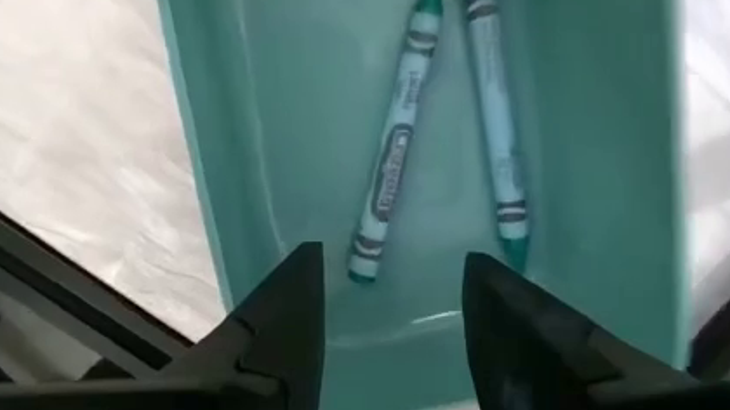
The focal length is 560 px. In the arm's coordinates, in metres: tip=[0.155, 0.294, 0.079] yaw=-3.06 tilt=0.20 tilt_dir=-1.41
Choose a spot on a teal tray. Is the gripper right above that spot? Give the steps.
Teal tray: pixel (616, 127)
Spot straight below the gripper: (385, 213)
Offset right in the picture ≈ 0.053 m
Offset up in the picture ≈ 0.028 m
Picture right, in the arm's axes = (cos(yaw), sin(yaw)) = (cos(-3.06), sin(-3.06)) = (-0.997, -0.082)
Picture up, in the arm's axes = (-sin(yaw), cos(yaw)) = (0.082, -0.997)
Move = offset right · picture right + offset up · picture up = 0.053 · (-0.997, -0.082) + 0.028 · (0.082, -0.997) = (-0.051, -0.032) m
New position = tip + move = (0.155, 0.294) + (-0.051, -0.032) = (0.104, 0.262) m
Distance to move = √((-0.051)² + (-0.032)²) = 0.060 m
Lined up (within 0.02 m)? 0.060 ≥ 0.02, so no
